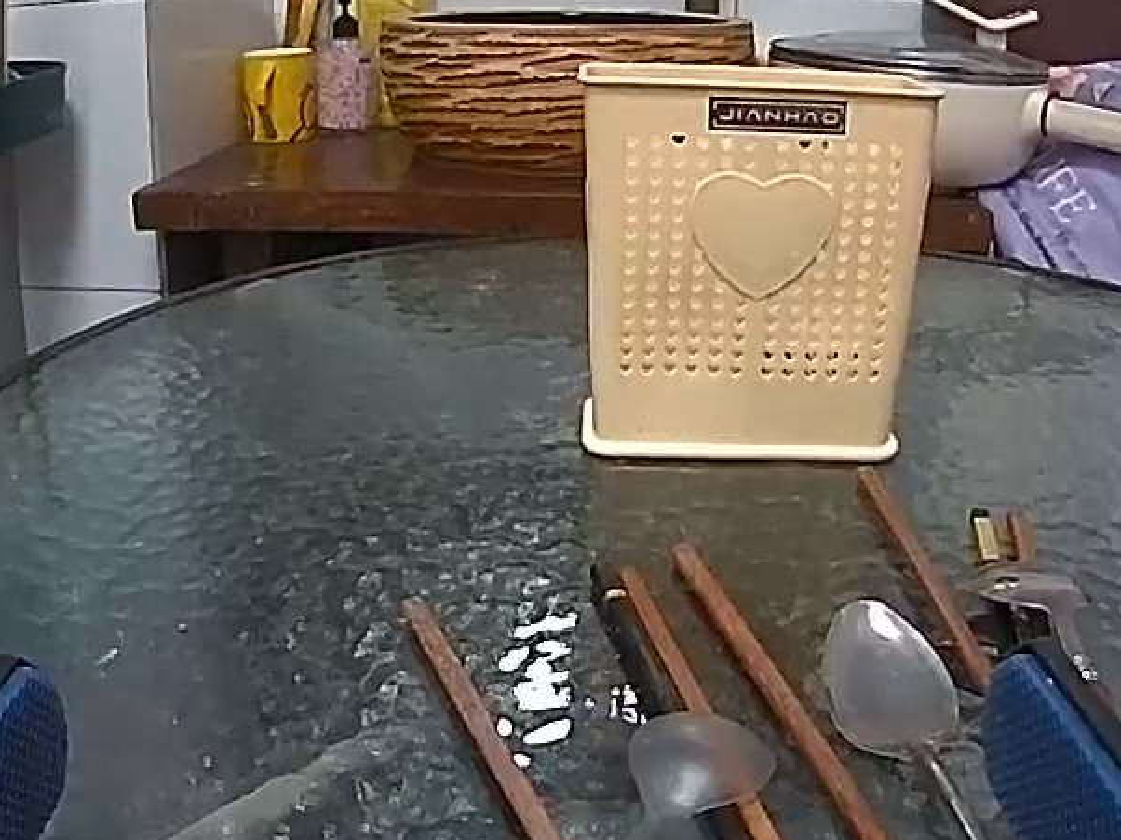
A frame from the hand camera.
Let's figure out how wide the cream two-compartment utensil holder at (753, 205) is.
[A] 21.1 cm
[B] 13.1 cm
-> B
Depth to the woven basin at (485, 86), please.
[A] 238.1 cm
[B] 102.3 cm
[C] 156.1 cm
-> B
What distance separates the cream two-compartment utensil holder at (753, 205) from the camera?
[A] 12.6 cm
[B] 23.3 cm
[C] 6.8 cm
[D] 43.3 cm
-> D
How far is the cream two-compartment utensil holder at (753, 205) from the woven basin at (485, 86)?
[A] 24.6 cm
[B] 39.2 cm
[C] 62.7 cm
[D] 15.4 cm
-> C
